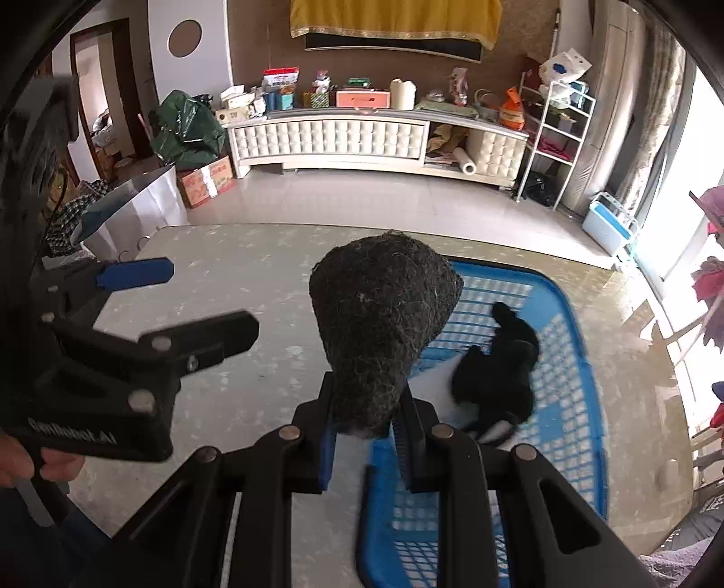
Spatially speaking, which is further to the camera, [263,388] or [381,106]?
[381,106]

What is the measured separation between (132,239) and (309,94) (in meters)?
1.032

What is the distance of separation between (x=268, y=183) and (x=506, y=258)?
134.5 centimetres

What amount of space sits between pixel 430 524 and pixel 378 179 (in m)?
1.470

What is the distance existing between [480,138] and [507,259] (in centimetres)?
120.9

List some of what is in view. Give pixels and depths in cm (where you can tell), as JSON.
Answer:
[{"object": "wire shelf", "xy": [557, 136]}, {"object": "white cabinet", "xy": [335, 136], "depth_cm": 122.3}, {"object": "blue plastic basket", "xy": [575, 389]}]

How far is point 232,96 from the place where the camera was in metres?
1.016

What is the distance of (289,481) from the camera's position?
2.37 inches

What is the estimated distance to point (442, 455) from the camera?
0.066 m

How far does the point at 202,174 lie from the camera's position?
3.753ft

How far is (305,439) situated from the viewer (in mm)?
74

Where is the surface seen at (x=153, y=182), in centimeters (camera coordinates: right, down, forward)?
(-78.9, -47.5, 73.6)

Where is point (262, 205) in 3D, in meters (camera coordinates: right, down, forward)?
(-0.489, -0.501, 1.214)

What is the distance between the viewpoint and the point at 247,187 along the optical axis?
4.369ft

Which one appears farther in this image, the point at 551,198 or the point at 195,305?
the point at 551,198

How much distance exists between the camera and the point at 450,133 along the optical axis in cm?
133.5

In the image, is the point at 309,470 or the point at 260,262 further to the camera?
the point at 260,262

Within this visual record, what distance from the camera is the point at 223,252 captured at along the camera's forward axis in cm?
39.8
